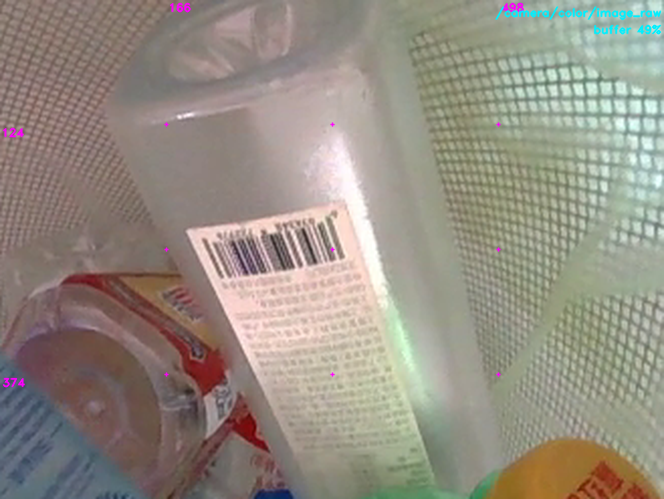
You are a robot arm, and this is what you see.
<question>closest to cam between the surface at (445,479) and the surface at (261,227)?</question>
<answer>surface at (261,227)</answer>
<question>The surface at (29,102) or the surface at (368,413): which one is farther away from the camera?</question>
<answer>surface at (29,102)</answer>
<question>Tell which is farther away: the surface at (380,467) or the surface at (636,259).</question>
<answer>surface at (380,467)</answer>
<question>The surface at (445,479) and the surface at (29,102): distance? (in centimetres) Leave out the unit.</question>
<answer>16.2</answer>
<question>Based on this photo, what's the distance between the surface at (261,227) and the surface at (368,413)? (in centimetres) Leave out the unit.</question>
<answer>5.4</answer>
